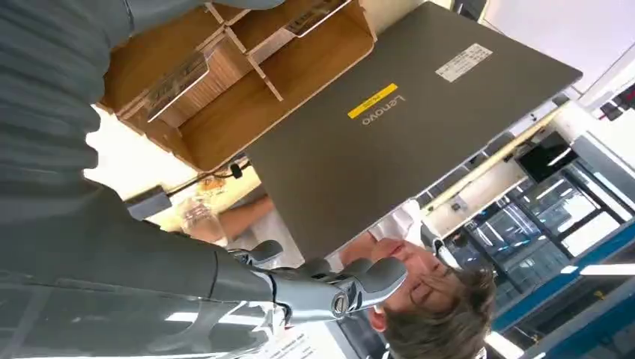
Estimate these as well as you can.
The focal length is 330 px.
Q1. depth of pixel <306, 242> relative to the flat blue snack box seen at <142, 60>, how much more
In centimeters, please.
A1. I can't tell, because I don't see any flat blue snack box.

Q2. Where in the image do you see any box, and how far from the camera (in centimeters)?
A2. <248, 98>, 30.1 cm

